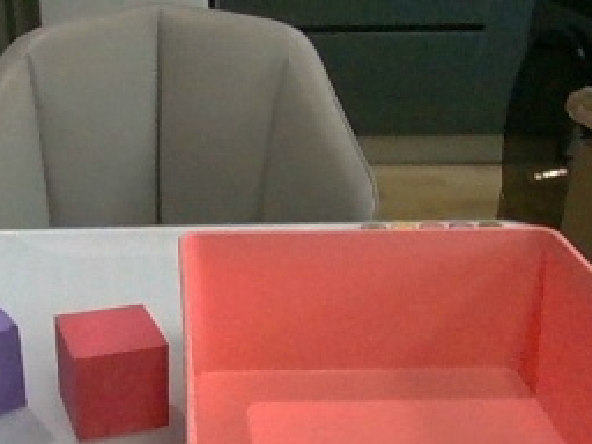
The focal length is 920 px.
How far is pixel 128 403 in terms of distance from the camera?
557mm

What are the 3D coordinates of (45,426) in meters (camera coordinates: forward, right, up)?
(0.569, -0.161, -0.131)

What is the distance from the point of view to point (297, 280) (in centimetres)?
62.6

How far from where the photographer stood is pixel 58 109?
41.98 inches

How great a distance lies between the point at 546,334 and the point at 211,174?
0.553 meters

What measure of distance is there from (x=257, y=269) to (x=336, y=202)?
1.383 feet

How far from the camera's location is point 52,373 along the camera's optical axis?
2.055 ft

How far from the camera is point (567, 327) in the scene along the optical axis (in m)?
0.599

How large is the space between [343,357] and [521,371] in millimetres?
121

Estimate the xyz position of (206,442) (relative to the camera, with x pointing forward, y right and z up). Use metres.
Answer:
(0.561, -0.055, -0.137)

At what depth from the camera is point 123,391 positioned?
55.3 centimetres

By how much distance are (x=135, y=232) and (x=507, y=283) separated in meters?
0.371

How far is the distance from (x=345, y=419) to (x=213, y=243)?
143mm

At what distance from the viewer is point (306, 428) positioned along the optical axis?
1.915 feet

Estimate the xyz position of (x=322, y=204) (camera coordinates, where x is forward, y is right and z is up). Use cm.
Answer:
(104.2, 2.6, 1.6)

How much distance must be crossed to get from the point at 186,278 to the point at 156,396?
0.251 feet

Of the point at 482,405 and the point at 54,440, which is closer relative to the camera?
the point at 54,440

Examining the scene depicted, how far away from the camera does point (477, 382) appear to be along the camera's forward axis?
2.123 ft

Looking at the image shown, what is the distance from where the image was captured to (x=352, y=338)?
645 millimetres
